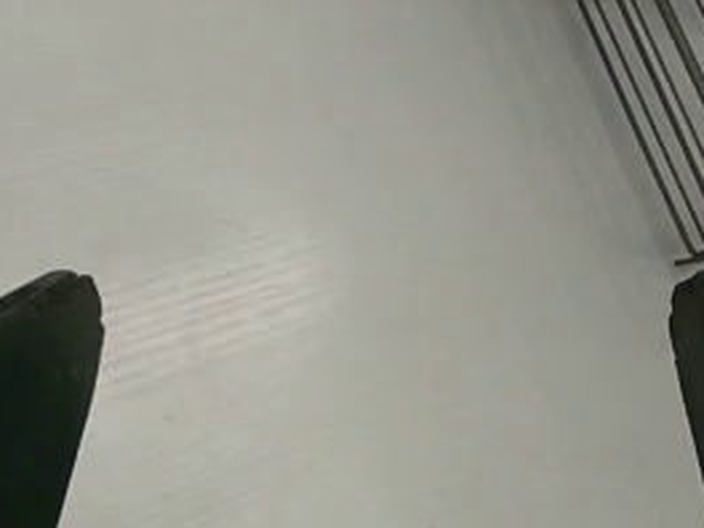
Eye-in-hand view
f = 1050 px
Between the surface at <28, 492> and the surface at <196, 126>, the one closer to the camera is the surface at <28, 492>.
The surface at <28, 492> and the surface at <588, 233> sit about 0.41 m from each other.
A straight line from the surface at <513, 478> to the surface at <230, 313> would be 0.14 m long.
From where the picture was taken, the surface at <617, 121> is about 0.54 m away.
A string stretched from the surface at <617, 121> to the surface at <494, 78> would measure 0.08 m.
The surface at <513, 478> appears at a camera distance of 0.44 m.
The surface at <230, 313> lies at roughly 0.40 m from the camera.
